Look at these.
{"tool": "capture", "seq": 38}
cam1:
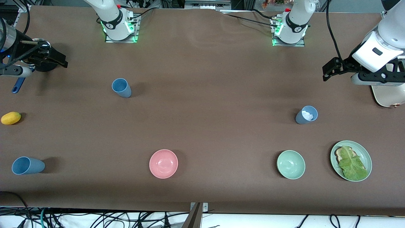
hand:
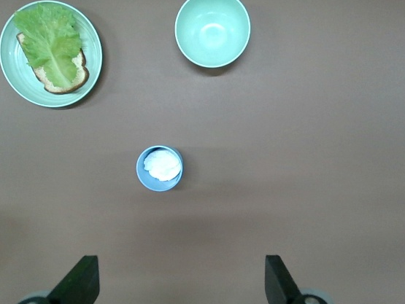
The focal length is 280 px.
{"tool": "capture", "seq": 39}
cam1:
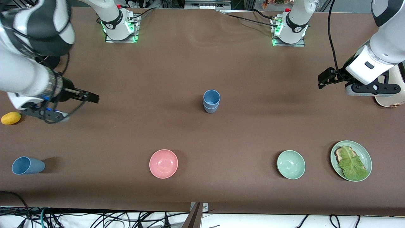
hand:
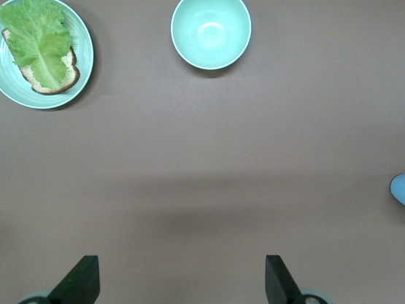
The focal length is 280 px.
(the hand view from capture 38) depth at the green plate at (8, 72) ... 546 millimetres
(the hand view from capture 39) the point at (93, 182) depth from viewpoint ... 558 millimetres
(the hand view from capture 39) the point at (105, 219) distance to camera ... 568 millimetres
